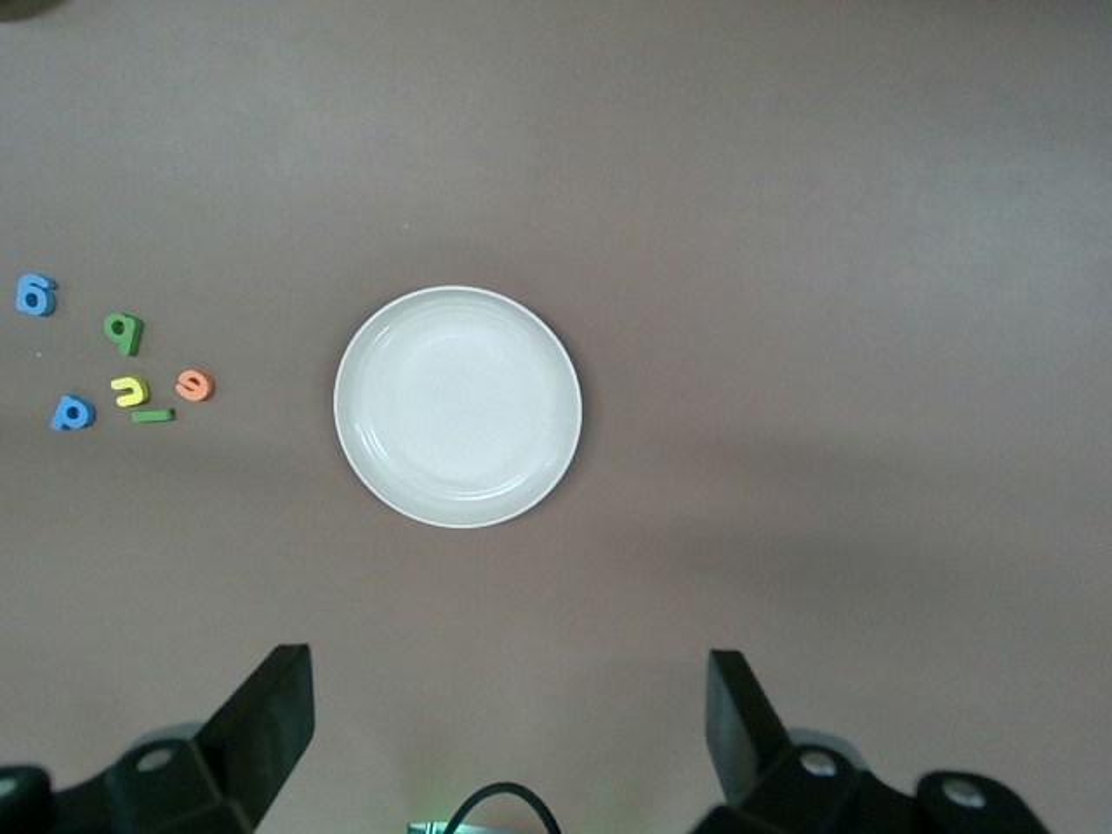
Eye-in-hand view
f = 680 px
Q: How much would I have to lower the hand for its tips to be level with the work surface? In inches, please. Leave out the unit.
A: 16.0
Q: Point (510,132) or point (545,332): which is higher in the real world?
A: point (545,332)
